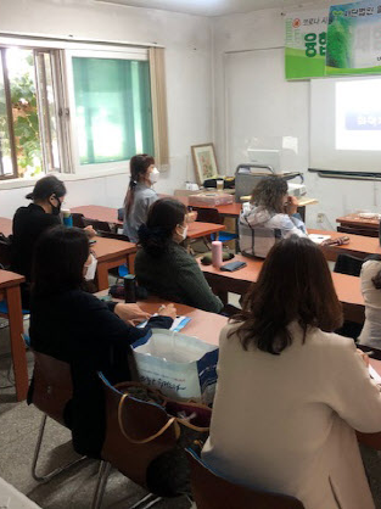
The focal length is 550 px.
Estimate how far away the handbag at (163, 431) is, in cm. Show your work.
Endpoints: (161, 398), (161, 497)
Physical size ≈ 29.7 cm
Size in pixels = 497 − 398 = 99 px
Distance from the camera = focal length × physical size ÷ size in pixels = 550 × 29.7 ÷ 99 = 165.0 cm
